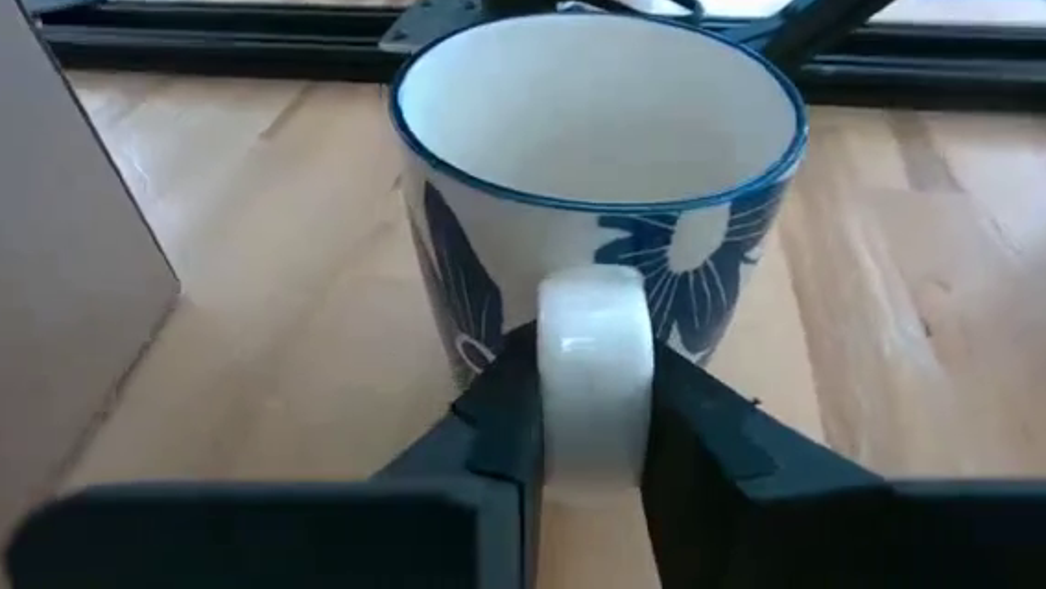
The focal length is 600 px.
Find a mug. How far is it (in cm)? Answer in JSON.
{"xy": [606, 128], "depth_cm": 15.8}
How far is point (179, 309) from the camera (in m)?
0.227
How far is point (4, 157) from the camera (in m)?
0.154
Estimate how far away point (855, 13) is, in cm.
29.6
